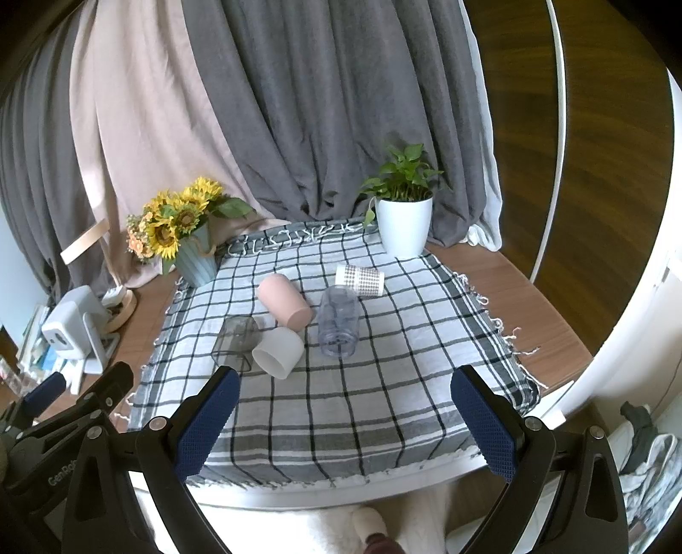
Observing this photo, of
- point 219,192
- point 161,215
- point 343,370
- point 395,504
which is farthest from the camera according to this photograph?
point 395,504

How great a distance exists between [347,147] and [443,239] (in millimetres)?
348

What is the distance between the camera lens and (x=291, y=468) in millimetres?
305

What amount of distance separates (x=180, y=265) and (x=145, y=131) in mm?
407

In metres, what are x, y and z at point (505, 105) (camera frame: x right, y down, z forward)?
(0.382, -0.445, 0.411)

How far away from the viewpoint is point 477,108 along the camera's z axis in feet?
1.495

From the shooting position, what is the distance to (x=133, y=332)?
1.748 ft

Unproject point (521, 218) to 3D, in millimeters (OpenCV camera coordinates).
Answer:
(429, -181, 512)

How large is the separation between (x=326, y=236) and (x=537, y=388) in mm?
649

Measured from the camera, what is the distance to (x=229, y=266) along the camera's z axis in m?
0.707

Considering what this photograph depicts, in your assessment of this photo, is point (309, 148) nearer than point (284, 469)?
No

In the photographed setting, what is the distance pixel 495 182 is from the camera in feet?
1.826

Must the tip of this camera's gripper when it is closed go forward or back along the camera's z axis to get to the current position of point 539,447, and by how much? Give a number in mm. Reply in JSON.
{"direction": "back", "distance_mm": 78}

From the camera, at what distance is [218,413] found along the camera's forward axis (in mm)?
86

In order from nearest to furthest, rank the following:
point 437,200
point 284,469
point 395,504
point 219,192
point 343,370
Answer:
1. point 284,469
2. point 343,370
3. point 219,192
4. point 437,200
5. point 395,504

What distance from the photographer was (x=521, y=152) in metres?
0.433

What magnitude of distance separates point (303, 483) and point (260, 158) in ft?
2.445

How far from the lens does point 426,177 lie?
22.50 inches

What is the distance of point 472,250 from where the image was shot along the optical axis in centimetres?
64.6

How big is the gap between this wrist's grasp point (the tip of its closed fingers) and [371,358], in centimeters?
30.3

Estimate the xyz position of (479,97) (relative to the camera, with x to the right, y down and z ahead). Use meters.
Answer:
(0.338, -0.488, 0.455)

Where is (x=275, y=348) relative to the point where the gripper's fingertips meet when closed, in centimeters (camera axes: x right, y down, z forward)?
(-10.3, 4.6, 25.0)

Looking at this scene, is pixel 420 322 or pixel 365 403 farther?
pixel 420 322

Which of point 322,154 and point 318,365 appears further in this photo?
point 322,154

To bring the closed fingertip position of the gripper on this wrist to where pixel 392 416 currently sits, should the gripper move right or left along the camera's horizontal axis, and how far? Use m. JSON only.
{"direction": "right", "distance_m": 0.067}

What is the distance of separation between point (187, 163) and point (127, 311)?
1.506 ft

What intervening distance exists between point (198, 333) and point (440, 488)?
1.011 m
